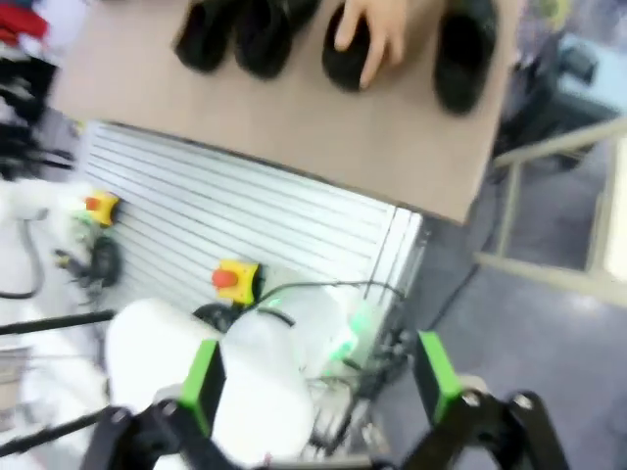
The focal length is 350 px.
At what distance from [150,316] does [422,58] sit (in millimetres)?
518

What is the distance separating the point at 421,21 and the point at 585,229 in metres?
1.135

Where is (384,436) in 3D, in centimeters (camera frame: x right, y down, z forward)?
(30.5, 86.7, 139.2)

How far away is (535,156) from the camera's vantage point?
94.3 centimetres

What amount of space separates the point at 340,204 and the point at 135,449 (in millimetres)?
616

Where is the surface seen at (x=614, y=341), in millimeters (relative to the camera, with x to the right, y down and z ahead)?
(1242, 419, 1056)

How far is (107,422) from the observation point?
7.8cm

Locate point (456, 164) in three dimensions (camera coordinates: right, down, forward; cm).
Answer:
(20.1, -10.8, 47.5)

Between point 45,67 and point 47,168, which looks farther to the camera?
point 47,168

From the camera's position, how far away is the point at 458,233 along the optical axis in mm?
1317

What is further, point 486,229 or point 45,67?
point 45,67

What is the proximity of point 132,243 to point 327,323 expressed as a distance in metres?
0.602

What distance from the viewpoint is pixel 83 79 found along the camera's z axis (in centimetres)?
78.4

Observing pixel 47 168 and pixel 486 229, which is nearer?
pixel 486 229

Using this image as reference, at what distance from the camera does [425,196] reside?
490 millimetres

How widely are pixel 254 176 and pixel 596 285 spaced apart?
0.771 meters

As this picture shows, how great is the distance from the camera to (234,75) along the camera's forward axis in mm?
601

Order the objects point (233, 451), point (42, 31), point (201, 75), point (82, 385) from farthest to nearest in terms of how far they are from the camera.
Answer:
point (42, 31)
point (82, 385)
point (201, 75)
point (233, 451)

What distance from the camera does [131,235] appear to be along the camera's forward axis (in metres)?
0.876

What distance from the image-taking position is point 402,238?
0.633 metres

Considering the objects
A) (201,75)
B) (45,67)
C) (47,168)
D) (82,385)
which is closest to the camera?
(201,75)

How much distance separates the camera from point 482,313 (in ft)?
4.181

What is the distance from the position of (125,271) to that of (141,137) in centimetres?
37.2
